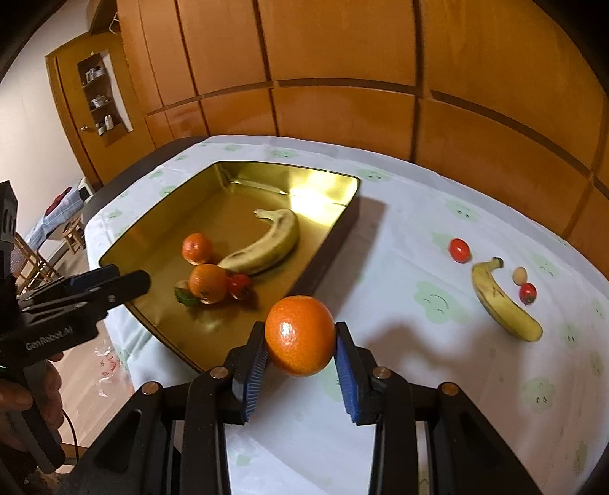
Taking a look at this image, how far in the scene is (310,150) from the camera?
47.4 centimetres

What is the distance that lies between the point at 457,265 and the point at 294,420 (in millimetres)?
250

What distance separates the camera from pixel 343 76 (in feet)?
1.19

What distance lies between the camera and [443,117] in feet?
1.00

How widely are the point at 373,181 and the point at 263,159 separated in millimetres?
242

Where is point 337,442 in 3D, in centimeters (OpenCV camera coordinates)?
(3.0, 14.0, 14.5)

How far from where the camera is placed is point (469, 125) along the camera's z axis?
280 mm

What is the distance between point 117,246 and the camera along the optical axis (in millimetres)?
266

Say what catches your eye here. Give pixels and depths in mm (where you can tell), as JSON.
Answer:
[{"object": "small tan fruit", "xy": [519, 274]}, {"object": "gold tin tray", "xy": [344, 213], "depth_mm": 238}, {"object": "banana", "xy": [266, 243], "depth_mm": 251}]

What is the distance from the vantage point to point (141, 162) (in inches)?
28.60

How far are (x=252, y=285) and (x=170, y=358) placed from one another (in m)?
0.12

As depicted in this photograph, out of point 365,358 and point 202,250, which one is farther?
point 202,250

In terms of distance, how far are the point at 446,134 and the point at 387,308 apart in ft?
1.19

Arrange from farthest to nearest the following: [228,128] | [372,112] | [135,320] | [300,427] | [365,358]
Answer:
[228,128] → [372,112] → [135,320] → [300,427] → [365,358]

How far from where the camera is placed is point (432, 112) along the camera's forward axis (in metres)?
0.31

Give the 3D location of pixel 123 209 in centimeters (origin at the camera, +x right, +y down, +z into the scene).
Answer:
(-44.7, -14.3, 45.8)

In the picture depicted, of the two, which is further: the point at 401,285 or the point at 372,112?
the point at 372,112

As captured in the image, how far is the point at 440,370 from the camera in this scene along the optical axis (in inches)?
6.77
